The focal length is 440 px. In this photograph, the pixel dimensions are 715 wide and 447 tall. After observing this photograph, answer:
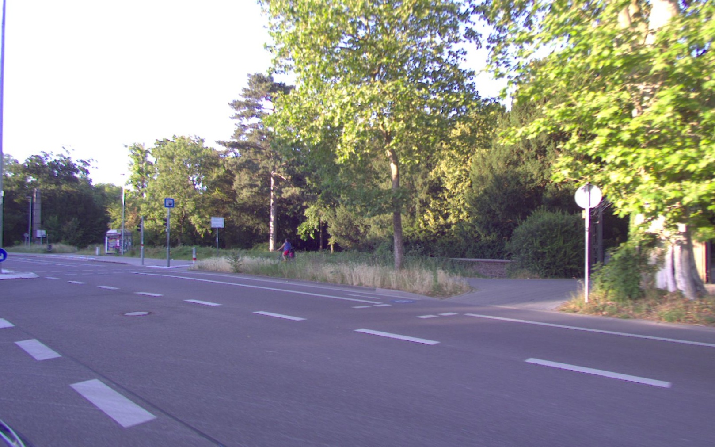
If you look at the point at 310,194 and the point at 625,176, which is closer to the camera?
the point at 625,176

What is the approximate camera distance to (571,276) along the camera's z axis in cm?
2138

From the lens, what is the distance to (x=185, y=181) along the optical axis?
225ft

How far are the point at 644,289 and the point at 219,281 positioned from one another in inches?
580

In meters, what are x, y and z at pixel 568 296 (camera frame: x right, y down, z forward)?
(6.33, 2.14, 12.95)

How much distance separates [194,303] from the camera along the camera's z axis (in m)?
11.2

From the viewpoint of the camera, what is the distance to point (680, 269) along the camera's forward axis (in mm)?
9856

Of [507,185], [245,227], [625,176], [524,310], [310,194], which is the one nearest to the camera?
[625,176]

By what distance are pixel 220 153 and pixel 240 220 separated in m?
14.8

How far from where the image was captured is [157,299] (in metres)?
12.0

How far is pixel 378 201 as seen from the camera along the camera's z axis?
16010 mm

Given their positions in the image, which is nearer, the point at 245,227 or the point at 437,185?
the point at 437,185

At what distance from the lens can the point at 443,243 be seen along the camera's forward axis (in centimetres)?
3597

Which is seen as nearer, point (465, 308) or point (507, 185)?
point (465, 308)

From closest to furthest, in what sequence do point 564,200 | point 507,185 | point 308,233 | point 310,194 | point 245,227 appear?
1. point 564,200
2. point 507,185
3. point 310,194
4. point 308,233
5. point 245,227

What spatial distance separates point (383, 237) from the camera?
40819mm

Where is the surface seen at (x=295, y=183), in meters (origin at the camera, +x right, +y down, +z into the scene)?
(-9.94, -6.19, 71.52)

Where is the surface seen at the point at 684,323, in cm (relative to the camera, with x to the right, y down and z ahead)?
(673, 199, 876)

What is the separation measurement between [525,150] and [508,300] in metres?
20.2

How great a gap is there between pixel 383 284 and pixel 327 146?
20.0ft

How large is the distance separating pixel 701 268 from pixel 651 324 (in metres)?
2.51

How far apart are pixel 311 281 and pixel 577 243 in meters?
13.4

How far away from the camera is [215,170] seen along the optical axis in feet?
230
